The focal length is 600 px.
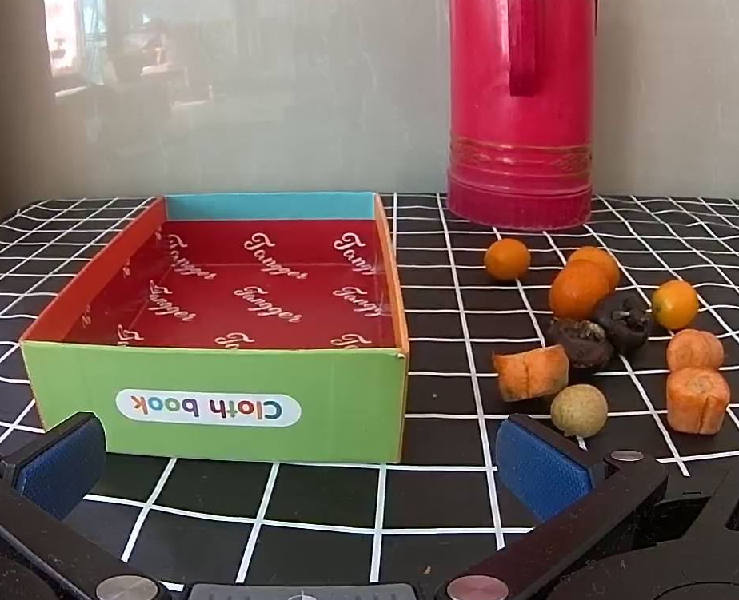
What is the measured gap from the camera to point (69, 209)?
611 mm

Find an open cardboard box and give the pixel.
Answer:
(216, 403)

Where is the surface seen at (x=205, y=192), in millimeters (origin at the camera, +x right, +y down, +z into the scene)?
(-191, -126, 675)

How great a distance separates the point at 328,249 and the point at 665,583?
0.394 metres

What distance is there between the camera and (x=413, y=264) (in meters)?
0.458

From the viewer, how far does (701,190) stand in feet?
2.139

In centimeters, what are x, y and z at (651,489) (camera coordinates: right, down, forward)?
(4.6, 3.0, 8.5)

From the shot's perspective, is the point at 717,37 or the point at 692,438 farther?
the point at 717,37

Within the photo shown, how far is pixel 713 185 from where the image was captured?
0.648m

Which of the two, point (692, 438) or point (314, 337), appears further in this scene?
point (314, 337)

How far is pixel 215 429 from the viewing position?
235 mm

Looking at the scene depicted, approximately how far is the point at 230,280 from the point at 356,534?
0.248m

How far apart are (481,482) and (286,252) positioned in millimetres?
257

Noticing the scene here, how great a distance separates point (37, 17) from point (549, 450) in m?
0.749

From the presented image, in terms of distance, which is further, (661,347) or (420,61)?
(420,61)

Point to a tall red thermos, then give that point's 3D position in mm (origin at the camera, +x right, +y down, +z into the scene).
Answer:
(519, 41), at (125, -204, 438)

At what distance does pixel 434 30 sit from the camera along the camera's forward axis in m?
0.598

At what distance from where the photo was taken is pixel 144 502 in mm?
218

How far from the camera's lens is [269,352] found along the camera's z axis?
0.720 ft
